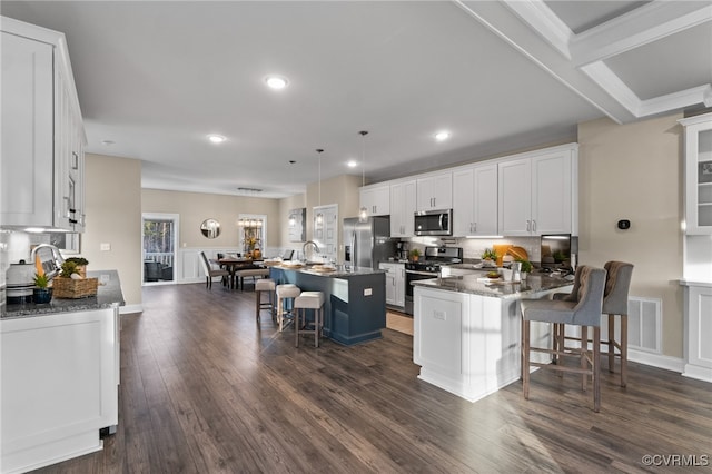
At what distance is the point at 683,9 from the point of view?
1.99m

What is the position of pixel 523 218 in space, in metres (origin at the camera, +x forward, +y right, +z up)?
(4.48, 2.28, 0.25)

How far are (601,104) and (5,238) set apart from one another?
16.5 feet

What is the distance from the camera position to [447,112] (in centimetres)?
366

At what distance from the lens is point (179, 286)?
9133 millimetres

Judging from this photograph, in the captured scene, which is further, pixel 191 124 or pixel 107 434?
pixel 191 124

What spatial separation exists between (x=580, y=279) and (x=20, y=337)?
4071mm

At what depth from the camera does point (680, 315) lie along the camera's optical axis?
3332 mm

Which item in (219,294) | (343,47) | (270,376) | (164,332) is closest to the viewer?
(343,47)

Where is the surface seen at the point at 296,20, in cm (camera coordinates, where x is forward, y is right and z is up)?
(212, -38, 139)

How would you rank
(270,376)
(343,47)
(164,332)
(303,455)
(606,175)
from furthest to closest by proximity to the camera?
(164,332)
(606,175)
(270,376)
(343,47)
(303,455)

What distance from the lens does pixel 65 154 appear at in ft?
7.37

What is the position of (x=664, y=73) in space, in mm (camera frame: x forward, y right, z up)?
(2857, 2677, 1413)

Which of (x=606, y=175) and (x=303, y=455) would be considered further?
(x=606, y=175)

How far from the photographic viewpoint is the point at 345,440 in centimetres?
218

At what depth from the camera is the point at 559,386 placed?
2.95m

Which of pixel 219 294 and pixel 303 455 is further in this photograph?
pixel 219 294

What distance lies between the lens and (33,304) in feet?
6.87

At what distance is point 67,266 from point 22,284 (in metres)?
0.24

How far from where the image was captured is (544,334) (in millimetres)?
3428

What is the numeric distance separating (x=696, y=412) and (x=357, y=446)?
8.70ft

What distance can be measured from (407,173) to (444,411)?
5.12 metres

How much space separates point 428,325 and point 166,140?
435cm
